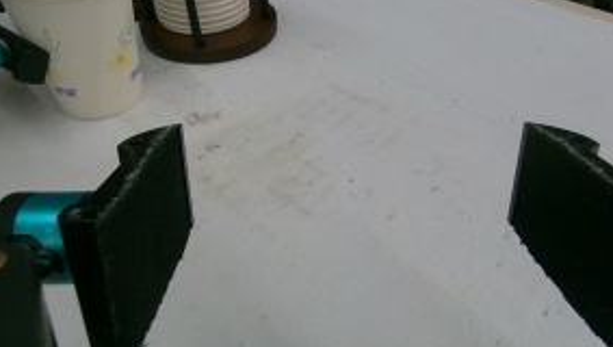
From where the picture was taken, the spot at 408,270 is about 210 mm away.
Looking through the camera, the spot at 356,5 is about 420 mm away.
Between the spot at 150,139 and the spot at 187,139, the one lying at greater depth is the spot at 187,139.
Comparing the spot at 128,81 and the spot at 598,29, the more distant object is the spot at 598,29.
Along the camera's viewing axis, the spot at 559,59 is 348 mm out.
As the crow flies, the spot at 598,29 to the spot at 128,81 is 369 mm.
Measured point to point, the spot at 150,139 and the spot at 356,5 are 361 mm apart.
